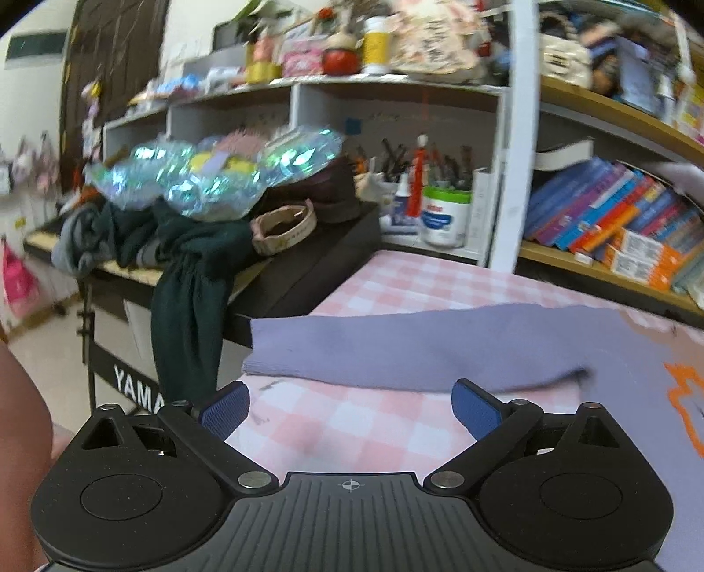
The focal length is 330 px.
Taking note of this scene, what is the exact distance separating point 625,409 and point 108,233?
63.1cm

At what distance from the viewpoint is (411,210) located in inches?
20.71

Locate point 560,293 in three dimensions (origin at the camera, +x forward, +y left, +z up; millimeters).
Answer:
(424, -314, 18)

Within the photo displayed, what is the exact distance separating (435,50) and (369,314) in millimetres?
409

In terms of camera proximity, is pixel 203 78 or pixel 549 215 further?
pixel 203 78

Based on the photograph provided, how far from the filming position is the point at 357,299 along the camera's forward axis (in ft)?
1.171

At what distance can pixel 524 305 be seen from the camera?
34.5 cm

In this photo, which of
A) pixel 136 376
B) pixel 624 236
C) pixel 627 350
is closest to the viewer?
pixel 627 350

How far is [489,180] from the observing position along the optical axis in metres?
0.488

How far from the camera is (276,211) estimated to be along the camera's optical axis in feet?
1.353

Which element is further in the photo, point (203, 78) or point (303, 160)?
point (203, 78)

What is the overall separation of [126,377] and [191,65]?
3.224 ft

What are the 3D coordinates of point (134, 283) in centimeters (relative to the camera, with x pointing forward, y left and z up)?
(36.1, 28.3, 2.8)

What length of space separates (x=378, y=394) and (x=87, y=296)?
1006 millimetres

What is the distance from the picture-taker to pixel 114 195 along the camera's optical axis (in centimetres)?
30.0

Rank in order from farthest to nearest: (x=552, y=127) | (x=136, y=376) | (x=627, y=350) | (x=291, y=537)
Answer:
(x=136, y=376)
(x=552, y=127)
(x=627, y=350)
(x=291, y=537)

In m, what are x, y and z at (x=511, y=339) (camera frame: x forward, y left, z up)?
(0.274, -0.146, -0.032)

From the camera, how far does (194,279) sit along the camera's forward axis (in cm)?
30.4

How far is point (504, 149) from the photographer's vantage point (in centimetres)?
45.0

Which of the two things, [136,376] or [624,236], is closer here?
[624,236]

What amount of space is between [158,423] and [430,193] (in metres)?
0.554

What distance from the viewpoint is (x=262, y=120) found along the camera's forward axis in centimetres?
80.8

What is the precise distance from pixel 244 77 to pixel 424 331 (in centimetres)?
63.7
